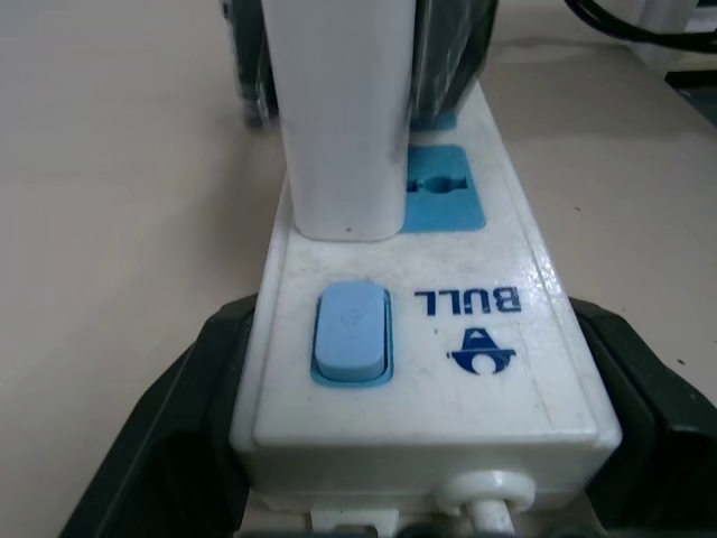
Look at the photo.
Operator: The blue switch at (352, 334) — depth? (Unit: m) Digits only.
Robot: 0.068
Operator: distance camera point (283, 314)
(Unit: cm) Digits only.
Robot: 7.4
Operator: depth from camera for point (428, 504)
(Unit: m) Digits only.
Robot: 0.074
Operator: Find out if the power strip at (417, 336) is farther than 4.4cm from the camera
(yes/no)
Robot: Yes
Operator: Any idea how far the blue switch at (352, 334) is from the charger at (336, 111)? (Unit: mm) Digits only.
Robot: 34
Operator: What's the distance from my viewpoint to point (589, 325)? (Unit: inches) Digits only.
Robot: 3.1
